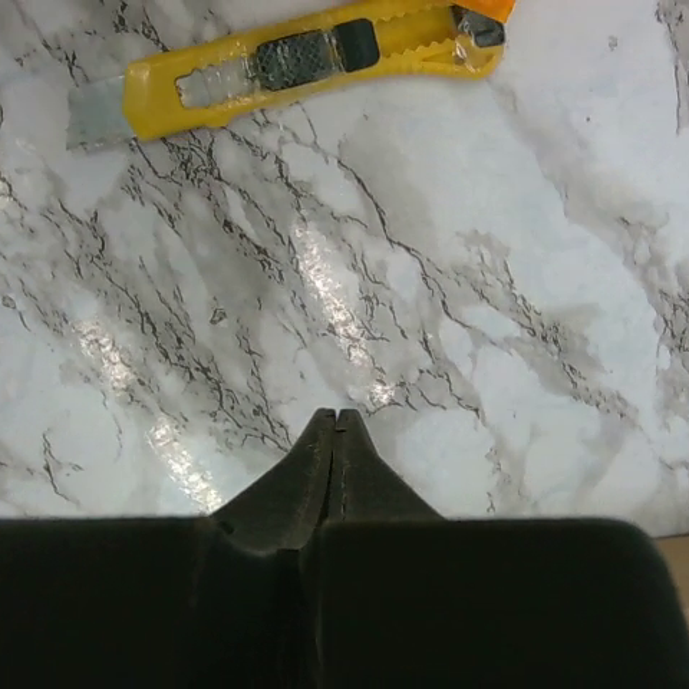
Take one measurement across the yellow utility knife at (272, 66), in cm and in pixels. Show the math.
Actual size: about 14.3 cm
Opposite edges: (70, 105), (502, 24)
Size in the image = sqrt((502 - 70)^2 + (105 - 24)^2) = 440 px
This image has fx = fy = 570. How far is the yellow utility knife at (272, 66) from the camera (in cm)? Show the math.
Depth = focal length * actual size / size in the image = 570 * 14.3 / 440 = 18.5 cm
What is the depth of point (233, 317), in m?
0.21
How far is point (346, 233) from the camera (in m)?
0.21
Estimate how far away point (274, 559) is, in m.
0.05
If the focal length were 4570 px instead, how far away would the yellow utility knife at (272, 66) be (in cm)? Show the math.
Depth = focal length * actual size / size in the image = 4570 * 14.3 / 440 = 148.5 cm
